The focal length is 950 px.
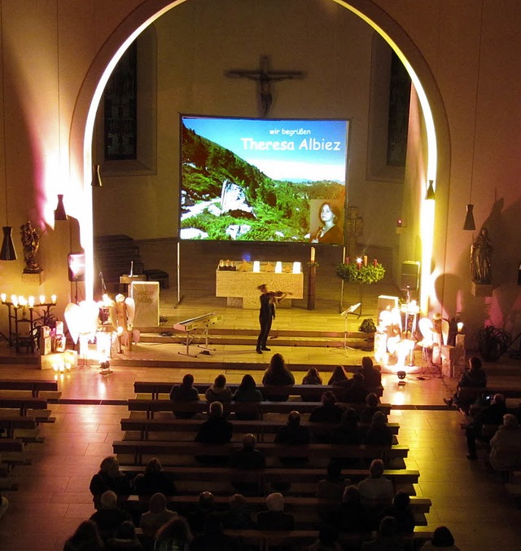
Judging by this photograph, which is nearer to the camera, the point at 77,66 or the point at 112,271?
the point at 77,66

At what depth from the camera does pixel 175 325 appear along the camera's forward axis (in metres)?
15.1

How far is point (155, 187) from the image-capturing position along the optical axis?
22500 mm

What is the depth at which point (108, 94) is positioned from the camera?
21469 millimetres

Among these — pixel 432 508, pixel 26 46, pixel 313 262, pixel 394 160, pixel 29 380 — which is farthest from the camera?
pixel 394 160

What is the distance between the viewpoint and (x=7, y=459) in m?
10.7

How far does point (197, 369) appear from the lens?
48.3 ft

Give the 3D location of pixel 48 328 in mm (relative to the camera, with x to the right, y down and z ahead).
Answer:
(-3306, 819, 14766)

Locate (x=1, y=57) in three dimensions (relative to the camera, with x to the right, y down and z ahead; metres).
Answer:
(-4.03, -3.39, 14.73)

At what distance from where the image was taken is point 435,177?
15.3 metres

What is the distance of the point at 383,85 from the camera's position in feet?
70.9

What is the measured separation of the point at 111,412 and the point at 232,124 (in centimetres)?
744

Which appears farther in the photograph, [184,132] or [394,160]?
[394,160]

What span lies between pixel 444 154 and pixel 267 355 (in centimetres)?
428

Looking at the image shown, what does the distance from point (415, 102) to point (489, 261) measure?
402 centimetres

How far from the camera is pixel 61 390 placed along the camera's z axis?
539 inches

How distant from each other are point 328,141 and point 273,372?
7.12 m

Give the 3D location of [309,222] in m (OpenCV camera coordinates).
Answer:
(0.97, -1.03, 18.56)

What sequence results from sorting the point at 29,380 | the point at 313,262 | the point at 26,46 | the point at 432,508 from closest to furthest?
the point at 432,508 → the point at 29,380 → the point at 26,46 → the point at 313,262

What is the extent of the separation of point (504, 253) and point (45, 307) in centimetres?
751

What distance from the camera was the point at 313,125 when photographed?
59.3 ft

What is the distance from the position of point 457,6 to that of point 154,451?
333 inches

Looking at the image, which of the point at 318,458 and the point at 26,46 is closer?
the point at 318,458
